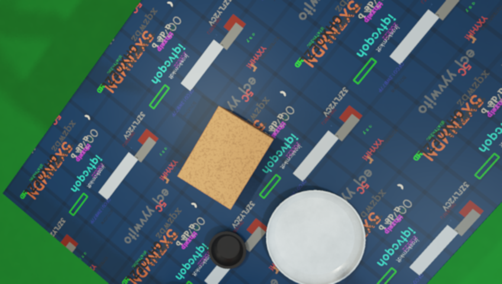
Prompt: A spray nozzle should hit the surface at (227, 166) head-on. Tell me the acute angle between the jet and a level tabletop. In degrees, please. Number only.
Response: 90

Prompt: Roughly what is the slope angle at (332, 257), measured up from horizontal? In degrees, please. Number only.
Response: 0

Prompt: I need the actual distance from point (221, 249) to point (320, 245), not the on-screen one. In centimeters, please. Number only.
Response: 14.1

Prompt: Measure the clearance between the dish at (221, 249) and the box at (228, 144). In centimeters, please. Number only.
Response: 4.1

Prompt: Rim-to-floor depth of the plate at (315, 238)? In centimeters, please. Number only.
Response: 1.0

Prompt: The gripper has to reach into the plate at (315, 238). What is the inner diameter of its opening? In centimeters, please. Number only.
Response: 13.0

